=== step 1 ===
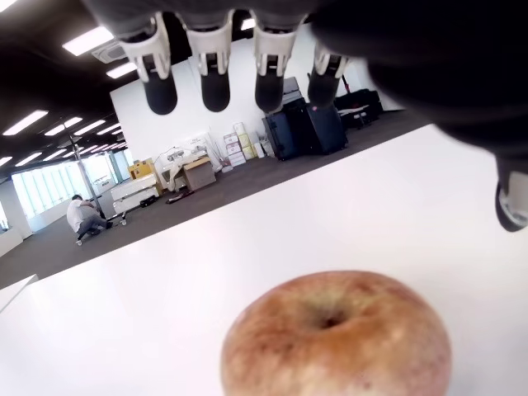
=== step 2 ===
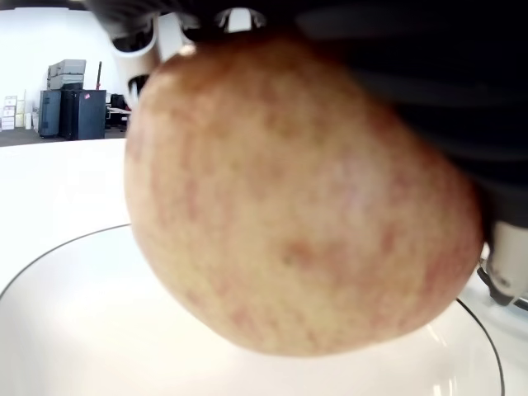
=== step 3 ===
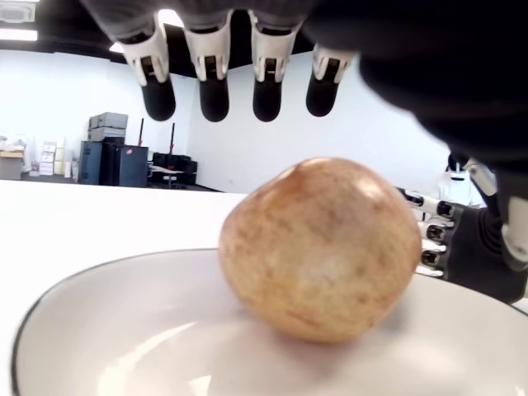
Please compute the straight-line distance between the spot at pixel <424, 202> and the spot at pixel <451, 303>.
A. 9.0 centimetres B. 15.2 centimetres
B
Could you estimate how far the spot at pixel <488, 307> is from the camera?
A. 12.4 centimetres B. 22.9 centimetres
A
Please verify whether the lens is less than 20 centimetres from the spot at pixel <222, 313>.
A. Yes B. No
A
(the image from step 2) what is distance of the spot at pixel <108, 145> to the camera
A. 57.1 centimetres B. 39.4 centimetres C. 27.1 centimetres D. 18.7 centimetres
A
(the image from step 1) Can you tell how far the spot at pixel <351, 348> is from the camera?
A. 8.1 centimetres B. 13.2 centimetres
A
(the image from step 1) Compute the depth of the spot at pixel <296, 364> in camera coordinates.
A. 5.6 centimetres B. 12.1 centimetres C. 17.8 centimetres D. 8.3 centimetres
D
